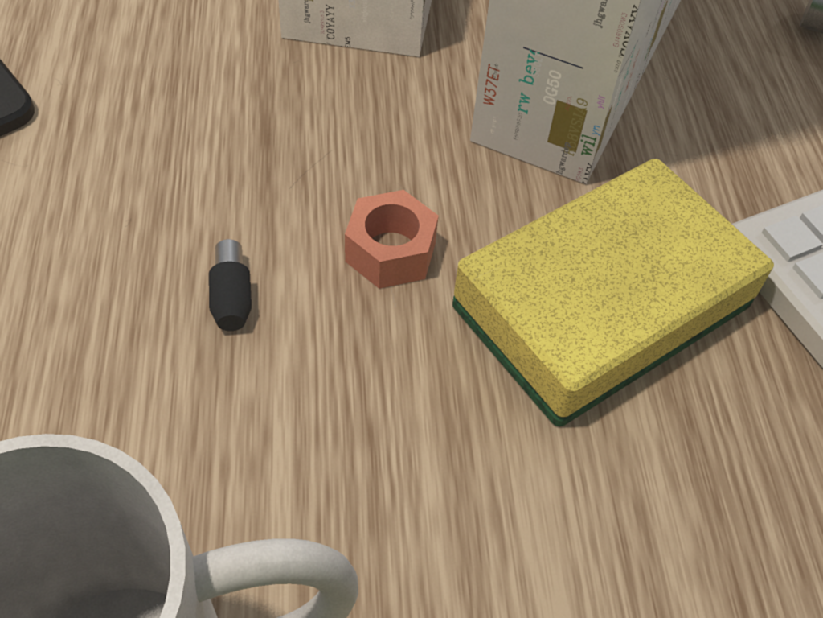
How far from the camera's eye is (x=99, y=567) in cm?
26.5

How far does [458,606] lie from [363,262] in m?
0.131

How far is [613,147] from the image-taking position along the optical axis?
40.6 centimetres

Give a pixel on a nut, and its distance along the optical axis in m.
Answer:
(391,220), 0.366 m

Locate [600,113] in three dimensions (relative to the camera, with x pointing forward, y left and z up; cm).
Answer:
(36.0, -7.3, 7.6)

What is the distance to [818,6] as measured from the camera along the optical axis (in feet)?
1.451

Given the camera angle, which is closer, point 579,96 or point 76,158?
point 579,96

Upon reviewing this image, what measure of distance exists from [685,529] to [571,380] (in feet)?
0.203

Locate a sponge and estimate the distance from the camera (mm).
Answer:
(607, 288), 326 mm

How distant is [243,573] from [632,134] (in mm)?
282

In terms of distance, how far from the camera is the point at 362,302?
13.85 inches

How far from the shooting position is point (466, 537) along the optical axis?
30.0cm

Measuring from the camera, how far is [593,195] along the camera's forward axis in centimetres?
35.2

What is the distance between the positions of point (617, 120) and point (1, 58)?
27.8cm

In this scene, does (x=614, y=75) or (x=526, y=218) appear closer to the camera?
(x=614, y=75)

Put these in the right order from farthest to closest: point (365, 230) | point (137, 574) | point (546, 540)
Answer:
point (365, 230)
point (546, 540)
point (137, 574)

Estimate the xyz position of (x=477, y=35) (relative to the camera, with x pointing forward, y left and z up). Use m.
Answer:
(0.446, -0.032, 0.131)

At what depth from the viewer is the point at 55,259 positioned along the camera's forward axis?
0.356 m

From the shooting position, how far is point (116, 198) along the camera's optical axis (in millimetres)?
375
